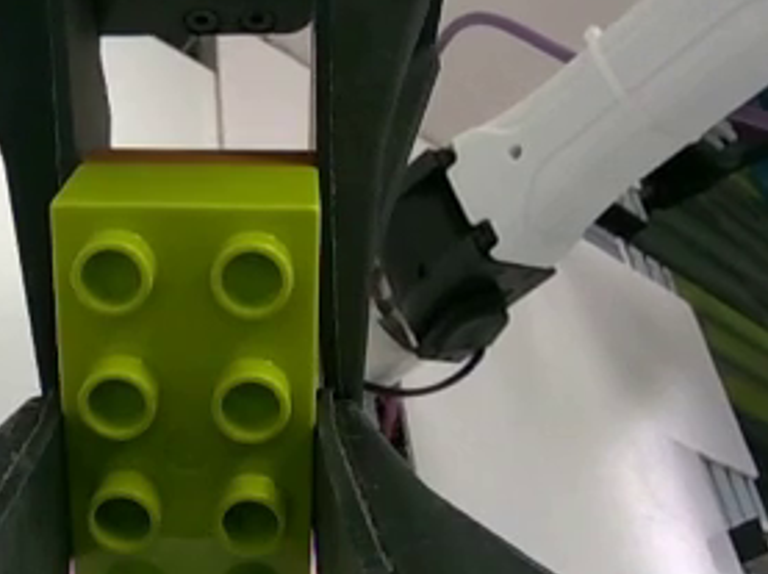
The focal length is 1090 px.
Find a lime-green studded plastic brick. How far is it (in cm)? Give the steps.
Pixel: (189, 409)
Opposite edges: (62, 404), (314, 404)
Size in the image = 314 - 62 = 252 px
Actual size ~ 3.1 cm
Depth = focal length * actual size / size in the image = 1090 * 3.1 / 252 = 13.4 cm
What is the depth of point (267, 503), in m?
0.132
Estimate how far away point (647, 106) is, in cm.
45.2
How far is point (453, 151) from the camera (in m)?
0.518
